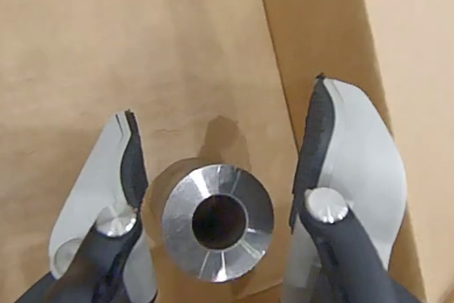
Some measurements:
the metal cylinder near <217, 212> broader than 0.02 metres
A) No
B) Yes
B

